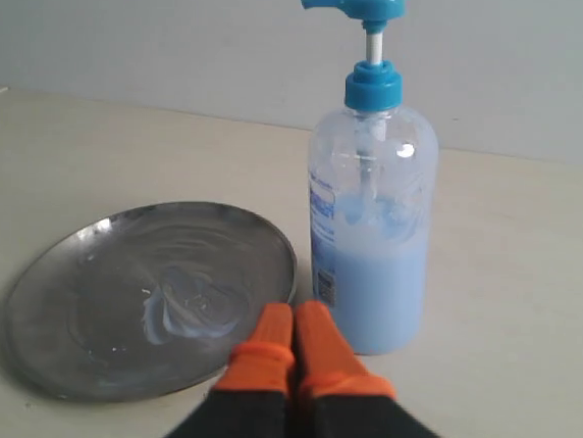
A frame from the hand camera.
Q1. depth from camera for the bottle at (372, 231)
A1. 331 millimeters

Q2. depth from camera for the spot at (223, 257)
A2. 509 millimeters

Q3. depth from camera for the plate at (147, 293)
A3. 471 millimeters

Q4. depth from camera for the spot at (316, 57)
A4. 688 millimeters

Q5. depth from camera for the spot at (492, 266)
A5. 478 millimeters

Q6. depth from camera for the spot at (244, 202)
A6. 600 millimeters

